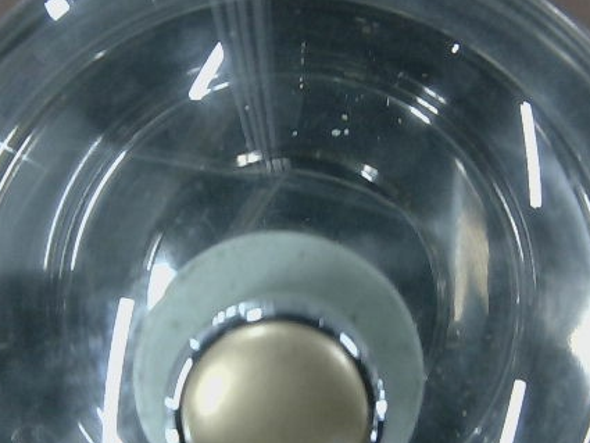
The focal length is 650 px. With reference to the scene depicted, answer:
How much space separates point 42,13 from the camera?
0.178 meters

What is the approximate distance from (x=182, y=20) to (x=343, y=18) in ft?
0.157

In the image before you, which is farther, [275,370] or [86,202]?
[86,202]

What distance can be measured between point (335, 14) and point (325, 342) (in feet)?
0.360

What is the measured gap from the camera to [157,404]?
5.62 inches

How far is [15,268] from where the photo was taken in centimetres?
21.4

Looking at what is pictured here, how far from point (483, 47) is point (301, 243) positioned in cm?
8.8

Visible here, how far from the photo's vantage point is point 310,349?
4.95 inches

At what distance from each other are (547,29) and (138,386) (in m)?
0.144

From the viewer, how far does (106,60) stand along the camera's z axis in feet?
0.643

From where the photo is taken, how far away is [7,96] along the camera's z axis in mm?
186

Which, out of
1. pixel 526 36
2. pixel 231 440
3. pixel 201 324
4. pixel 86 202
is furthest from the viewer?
pixel 86 202

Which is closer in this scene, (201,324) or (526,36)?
(201,324)

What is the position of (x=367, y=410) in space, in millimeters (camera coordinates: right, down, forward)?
(14, 37, 126)

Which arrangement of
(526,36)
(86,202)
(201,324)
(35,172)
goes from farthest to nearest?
1. (86,202)
2. (35,172)
3. (526,36)
4. (201,324)

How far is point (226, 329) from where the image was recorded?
0.127 meters

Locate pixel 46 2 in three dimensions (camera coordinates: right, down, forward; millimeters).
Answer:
(-67, -59, 176)

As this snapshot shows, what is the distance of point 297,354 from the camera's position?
0.126 metres

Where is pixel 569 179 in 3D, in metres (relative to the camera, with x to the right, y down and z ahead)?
(0.085, -0.013, 0.202)

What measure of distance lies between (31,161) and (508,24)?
0.147 metres

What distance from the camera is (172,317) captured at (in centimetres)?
14.8

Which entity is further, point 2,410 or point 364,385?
point 2,410

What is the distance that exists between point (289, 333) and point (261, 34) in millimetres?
113
